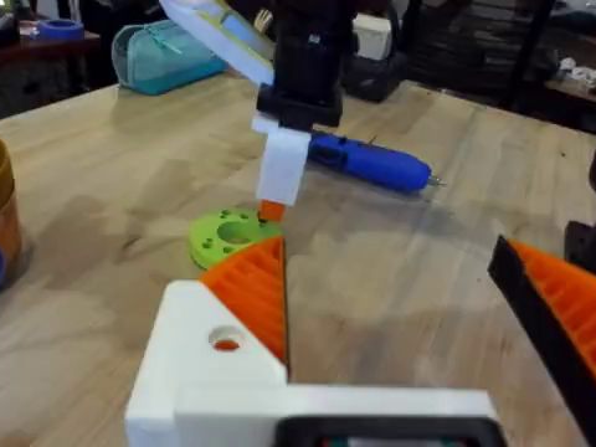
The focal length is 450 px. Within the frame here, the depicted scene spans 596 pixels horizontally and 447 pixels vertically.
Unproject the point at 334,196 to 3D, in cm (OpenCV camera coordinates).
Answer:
(4.4, -3.2, 54.3)

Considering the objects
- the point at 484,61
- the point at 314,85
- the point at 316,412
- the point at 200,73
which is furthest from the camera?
the point at 484,61

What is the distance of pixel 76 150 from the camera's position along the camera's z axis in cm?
54.6

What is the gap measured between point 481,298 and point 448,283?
0.102 feet

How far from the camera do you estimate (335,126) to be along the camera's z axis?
0.360 metres

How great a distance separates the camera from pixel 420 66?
2.012 meters

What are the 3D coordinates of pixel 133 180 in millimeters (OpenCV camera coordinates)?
(-188, -49, 511)

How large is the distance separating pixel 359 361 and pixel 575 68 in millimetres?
1968

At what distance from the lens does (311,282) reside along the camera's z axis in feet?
1.352

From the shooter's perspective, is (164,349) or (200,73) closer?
(164,349)

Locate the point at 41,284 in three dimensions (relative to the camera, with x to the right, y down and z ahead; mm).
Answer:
(-210, 50, 364)

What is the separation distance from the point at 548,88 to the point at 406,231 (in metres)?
1.646

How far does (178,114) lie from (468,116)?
1.728 feet

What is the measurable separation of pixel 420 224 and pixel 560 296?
38.9 cm

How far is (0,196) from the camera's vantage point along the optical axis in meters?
0.324

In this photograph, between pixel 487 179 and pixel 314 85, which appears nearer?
pixel 314 85

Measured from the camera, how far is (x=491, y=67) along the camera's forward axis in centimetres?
188.4

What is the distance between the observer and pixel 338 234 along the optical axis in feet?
1.578

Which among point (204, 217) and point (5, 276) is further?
point (204, 217)

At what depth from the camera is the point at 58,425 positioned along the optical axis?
27.3 cm

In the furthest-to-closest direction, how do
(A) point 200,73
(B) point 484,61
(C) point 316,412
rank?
(B) point 484,61 > (A) point 200,73 > (C) point 316,412

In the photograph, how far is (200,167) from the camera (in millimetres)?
557

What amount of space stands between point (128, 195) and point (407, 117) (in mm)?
516
